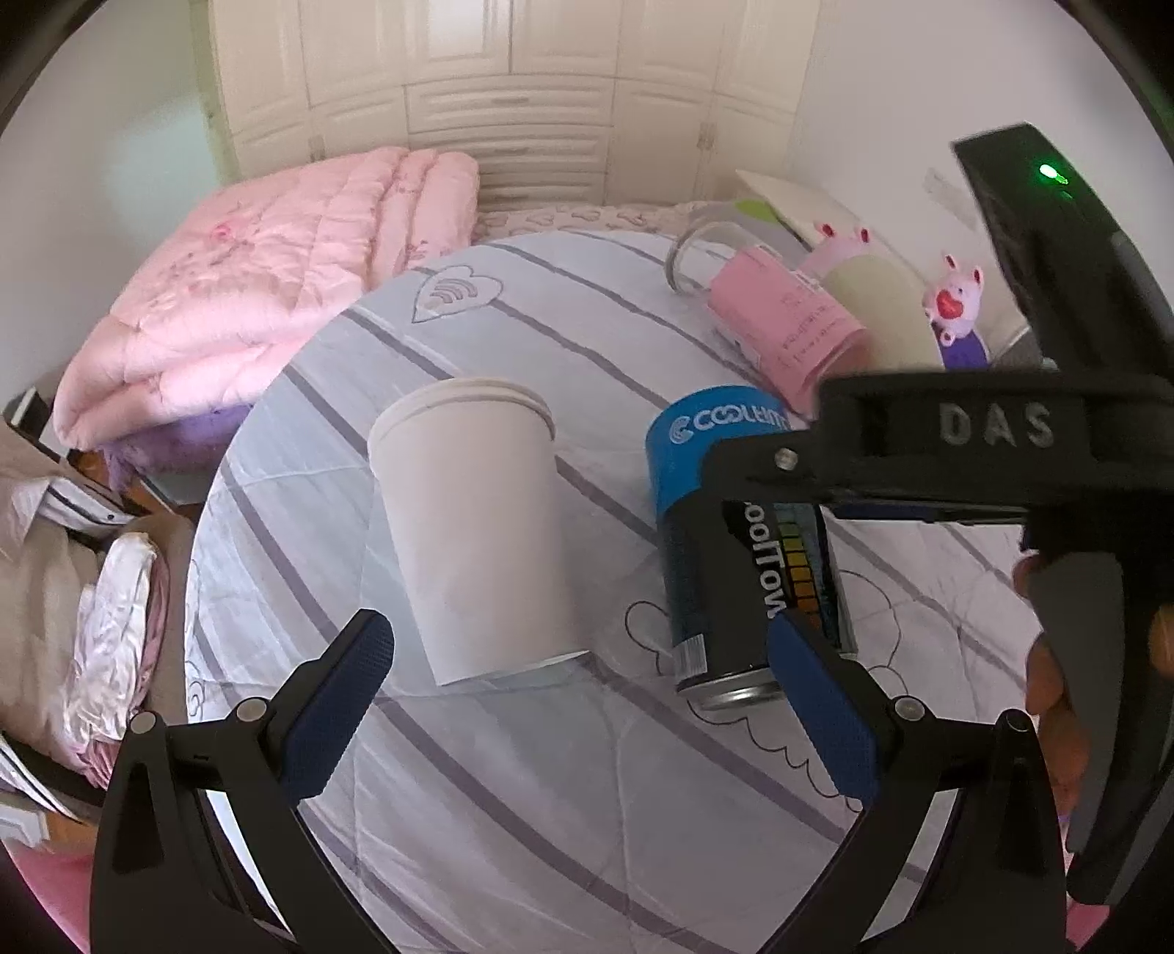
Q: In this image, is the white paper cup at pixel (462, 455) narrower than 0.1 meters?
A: yes
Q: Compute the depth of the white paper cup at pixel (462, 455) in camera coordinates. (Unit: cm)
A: 13.7
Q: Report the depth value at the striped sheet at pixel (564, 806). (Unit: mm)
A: 128
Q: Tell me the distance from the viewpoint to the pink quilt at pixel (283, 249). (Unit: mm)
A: 638
